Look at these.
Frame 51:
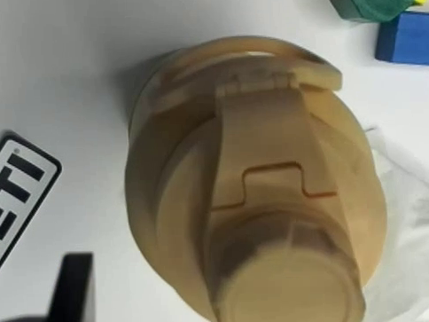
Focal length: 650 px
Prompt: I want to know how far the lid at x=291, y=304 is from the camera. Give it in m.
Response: approximately 0.166 m

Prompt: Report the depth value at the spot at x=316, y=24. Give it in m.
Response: approximately 0.418 m

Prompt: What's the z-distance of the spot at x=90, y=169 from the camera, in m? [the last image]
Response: approximately 0.419 m

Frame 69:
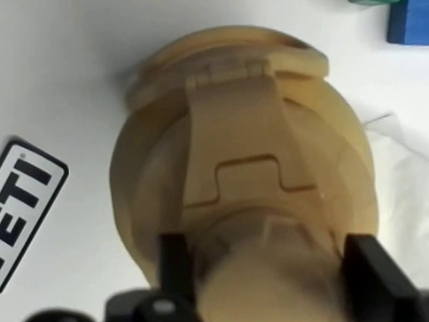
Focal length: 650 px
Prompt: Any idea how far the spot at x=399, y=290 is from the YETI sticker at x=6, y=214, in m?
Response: approximately 0.326 m

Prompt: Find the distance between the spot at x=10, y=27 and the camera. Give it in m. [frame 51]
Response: approximately 0.395 m

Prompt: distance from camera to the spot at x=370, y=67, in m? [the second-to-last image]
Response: approximately 0.428 m

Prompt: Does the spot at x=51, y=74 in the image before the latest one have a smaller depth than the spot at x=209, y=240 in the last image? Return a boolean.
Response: false

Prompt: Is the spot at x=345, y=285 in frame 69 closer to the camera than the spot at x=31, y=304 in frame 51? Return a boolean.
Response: true

